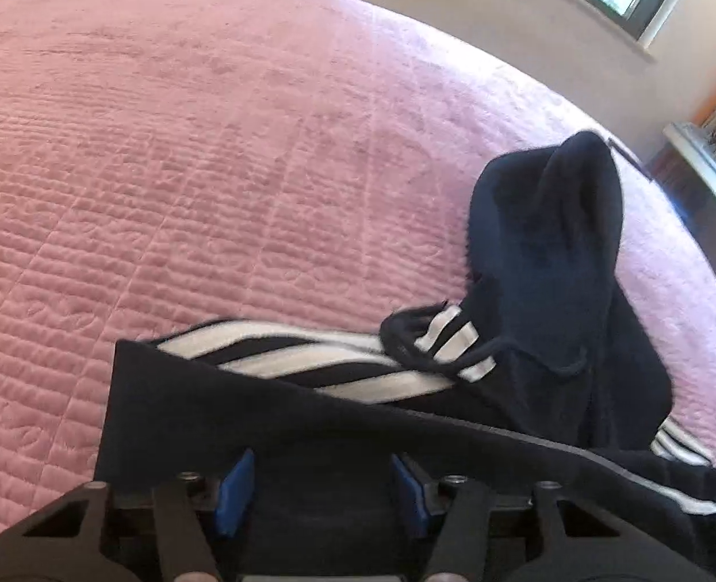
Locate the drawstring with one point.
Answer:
(394,343)

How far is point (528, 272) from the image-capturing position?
34.0cm

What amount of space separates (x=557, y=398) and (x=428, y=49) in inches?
32.26

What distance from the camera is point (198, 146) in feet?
1.095

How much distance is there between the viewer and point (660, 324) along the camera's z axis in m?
0.460

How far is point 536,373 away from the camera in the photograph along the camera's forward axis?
0.265 metres

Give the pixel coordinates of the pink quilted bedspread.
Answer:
(107, 189)

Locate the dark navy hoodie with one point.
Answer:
(383, 454)

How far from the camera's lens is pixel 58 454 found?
0.154 metres

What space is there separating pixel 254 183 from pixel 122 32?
39.7 cm

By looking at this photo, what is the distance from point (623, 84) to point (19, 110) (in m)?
2.157

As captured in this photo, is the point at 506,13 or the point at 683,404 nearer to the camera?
the point at 683,404

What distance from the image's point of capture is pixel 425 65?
2.362 feet

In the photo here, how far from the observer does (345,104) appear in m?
0.476

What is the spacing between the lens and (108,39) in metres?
0.440

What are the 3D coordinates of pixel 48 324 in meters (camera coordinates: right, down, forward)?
(-0.166, 0.012, 0.193)

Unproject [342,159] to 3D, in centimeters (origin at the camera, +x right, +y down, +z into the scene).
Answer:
(-1.3, -12.2, 39.0)

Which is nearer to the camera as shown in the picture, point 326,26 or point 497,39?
point 326,26

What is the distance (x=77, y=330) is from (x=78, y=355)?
0.016 metres

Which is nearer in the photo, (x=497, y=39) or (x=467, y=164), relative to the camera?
(x=467, y=164)
